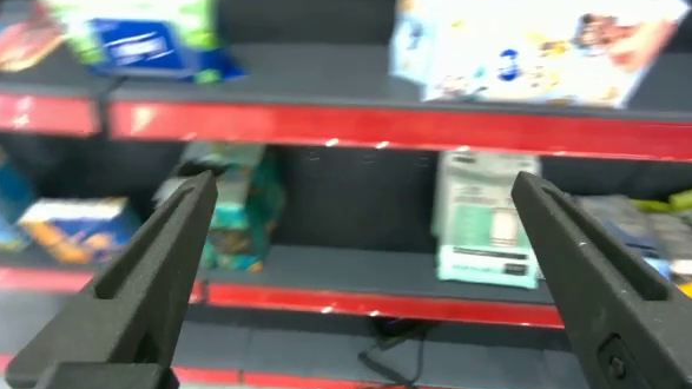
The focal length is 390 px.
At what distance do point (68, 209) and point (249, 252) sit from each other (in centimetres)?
30.5

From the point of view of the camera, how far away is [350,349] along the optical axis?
0.94 m

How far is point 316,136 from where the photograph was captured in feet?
1.38

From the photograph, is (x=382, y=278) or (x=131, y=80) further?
(x=382, y=278)

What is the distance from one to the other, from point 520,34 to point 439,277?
0.45 m

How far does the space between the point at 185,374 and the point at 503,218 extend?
0.79 metres

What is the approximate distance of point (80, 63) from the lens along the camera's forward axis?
1.499 ft

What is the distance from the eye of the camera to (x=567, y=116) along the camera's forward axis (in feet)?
1.31

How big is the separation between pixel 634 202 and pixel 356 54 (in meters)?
0.71

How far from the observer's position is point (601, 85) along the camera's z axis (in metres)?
0.39

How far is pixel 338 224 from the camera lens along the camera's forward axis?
2.567 feet

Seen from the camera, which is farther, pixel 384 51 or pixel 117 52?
pixel 384 51

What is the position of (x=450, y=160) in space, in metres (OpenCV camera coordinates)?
(0.196, -0.062, 0.727)

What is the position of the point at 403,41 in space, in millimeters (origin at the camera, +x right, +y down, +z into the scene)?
(63, -166, 423)

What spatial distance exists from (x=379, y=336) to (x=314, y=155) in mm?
483

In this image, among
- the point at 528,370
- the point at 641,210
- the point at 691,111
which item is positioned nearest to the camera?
the point at 691,111

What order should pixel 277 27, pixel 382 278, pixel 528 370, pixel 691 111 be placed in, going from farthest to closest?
1. pixel 528 370
2. pixel 382 278
3. pixel 277 27
4. pixel 691 111

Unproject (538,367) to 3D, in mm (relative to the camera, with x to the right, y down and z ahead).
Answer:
(476, 429, 955)

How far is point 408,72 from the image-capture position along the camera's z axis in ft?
1.45

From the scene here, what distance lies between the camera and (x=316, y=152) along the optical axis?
0.80 metres

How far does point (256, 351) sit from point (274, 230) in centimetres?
35.4

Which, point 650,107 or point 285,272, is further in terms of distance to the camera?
point 285,272

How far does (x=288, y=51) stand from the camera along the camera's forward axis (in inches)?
19.25
